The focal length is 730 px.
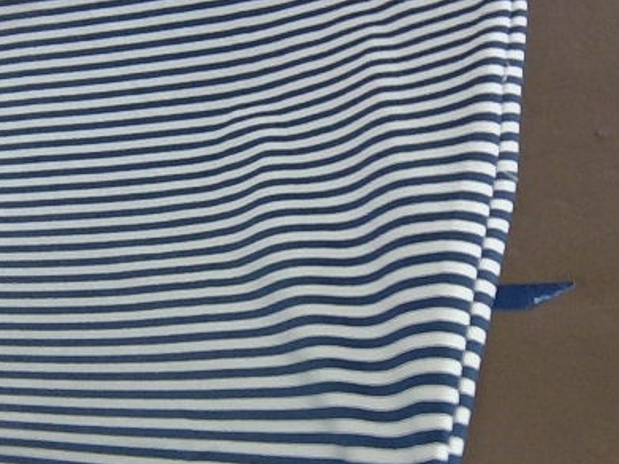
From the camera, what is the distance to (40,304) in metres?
0.249

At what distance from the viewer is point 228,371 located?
0.712 feet

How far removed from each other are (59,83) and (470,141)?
0.159 metres

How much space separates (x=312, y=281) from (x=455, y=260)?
0.146 ft

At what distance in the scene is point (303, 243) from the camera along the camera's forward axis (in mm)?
226

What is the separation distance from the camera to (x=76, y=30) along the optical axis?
28.7 centimetres

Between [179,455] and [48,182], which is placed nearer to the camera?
[179,455]

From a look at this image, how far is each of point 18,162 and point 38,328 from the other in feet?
0.214

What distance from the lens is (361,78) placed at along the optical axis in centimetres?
24.3

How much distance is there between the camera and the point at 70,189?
26.3 cm

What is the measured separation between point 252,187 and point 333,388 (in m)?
0.075

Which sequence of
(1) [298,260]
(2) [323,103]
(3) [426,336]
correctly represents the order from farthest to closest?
(2) [323,103] > (1) [298,260] > (3) [426,336]

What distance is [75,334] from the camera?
241 millimetres

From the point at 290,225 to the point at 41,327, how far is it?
0.089 m

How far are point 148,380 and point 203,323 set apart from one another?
2.3 cm

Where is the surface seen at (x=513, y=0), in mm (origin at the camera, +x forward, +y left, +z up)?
(233, -66, 75)

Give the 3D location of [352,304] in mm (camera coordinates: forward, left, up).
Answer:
(209, -12, -21)

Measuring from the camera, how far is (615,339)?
0.260 meters

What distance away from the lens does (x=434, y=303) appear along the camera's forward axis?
0.640 feet

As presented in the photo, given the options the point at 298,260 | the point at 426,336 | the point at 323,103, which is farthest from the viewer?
the point at 323,103

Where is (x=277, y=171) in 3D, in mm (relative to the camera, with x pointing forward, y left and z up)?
(241, 10, 20)

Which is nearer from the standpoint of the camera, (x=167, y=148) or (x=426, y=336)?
(x=426, y=336)

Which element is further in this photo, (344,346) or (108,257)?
(108,257)
